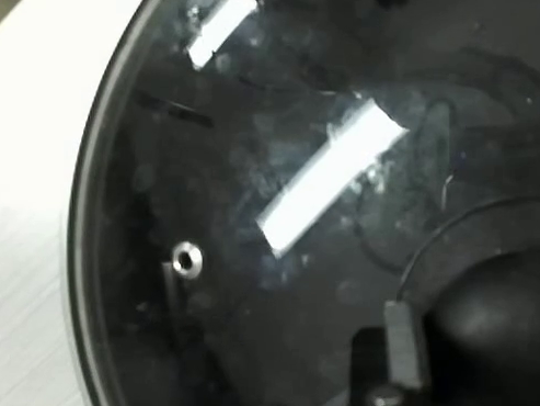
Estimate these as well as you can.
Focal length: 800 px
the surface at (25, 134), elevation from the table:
0.0 centimetres
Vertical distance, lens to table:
30.7 centimetres
